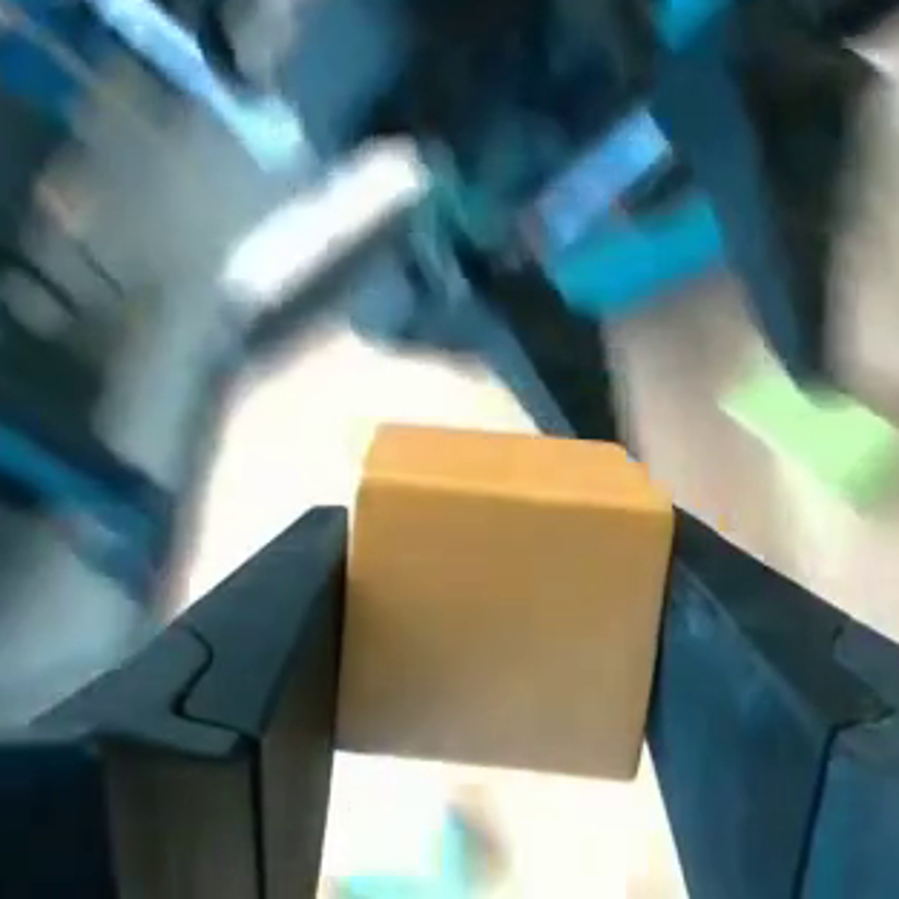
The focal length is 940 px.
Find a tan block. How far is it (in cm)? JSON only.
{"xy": [506, 564], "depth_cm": 8.7}
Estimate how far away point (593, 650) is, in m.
0.089
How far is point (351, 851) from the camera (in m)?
0.388
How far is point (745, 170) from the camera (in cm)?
19.4
